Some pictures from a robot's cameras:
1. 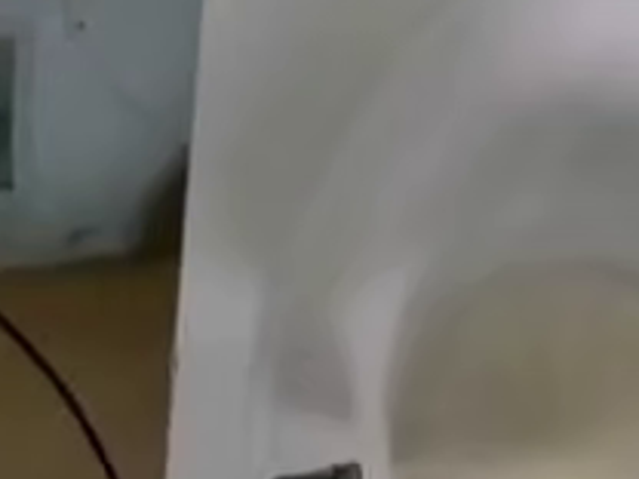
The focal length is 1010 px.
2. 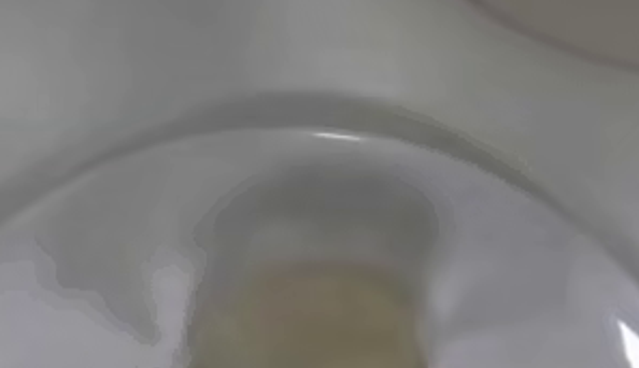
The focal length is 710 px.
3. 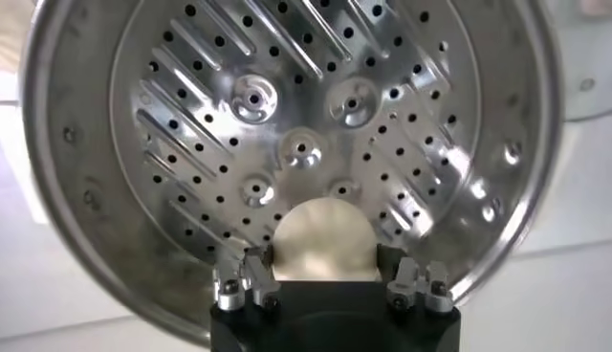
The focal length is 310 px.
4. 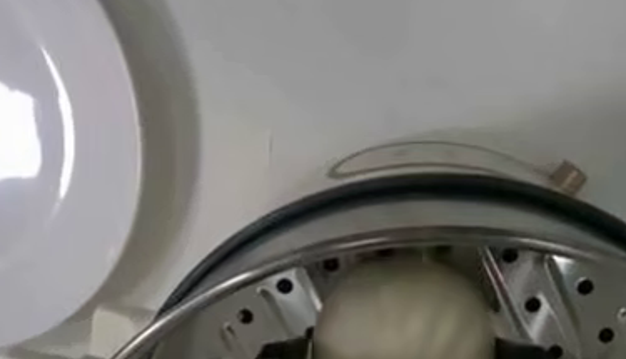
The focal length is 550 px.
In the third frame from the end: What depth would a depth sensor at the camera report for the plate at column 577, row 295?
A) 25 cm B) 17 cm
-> A
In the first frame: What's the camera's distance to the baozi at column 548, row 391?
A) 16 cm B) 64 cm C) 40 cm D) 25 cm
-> D
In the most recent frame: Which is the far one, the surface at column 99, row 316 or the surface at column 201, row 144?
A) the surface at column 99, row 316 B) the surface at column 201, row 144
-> B
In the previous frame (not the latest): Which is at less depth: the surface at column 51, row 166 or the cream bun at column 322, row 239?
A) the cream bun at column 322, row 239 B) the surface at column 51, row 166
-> B
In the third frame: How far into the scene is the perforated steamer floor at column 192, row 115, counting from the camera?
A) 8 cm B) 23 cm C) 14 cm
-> B
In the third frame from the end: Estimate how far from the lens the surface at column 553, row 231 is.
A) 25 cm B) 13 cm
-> A
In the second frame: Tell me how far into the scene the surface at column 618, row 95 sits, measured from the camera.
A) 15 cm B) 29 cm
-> B
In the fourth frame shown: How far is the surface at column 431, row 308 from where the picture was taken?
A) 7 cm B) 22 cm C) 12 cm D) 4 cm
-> B
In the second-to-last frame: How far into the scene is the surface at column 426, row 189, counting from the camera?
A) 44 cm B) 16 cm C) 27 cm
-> C
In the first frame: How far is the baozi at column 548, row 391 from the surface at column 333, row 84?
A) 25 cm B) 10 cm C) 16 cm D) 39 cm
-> B
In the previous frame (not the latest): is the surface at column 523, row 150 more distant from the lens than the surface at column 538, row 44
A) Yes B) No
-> A
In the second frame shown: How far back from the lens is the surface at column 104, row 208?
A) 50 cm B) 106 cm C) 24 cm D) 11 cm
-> C
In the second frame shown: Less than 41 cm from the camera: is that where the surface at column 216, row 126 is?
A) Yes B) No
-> A
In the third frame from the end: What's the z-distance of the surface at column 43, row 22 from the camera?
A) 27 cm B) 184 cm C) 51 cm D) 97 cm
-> A
